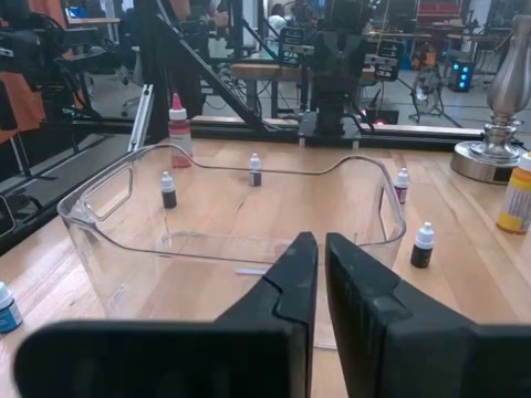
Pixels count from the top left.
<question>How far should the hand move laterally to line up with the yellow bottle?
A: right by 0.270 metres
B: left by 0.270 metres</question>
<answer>A: right by 0.270 metres</answer>
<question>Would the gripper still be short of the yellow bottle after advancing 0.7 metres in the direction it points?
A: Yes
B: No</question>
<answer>B: No</answer>
